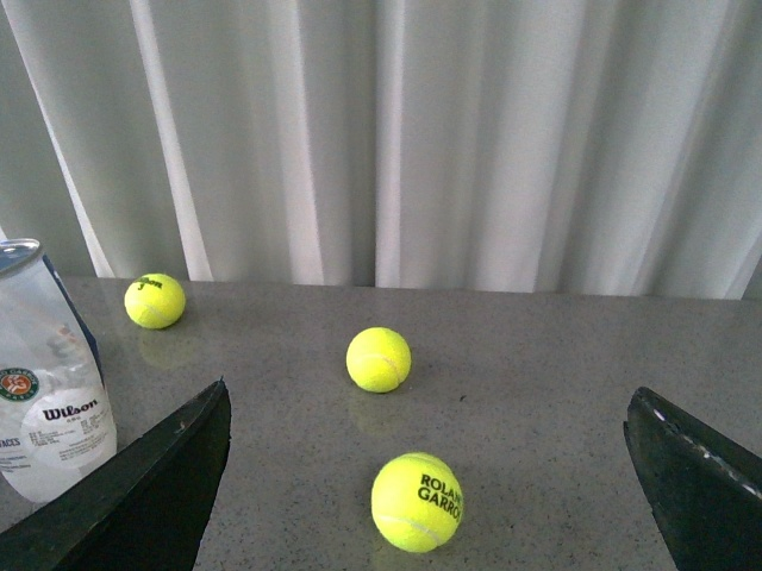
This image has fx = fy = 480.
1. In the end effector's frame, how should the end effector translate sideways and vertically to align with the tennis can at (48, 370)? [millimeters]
It's 236 mm to the left and 138 mm down in the gripper's frame.
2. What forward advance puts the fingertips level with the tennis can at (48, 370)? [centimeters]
17.4 cm or so.
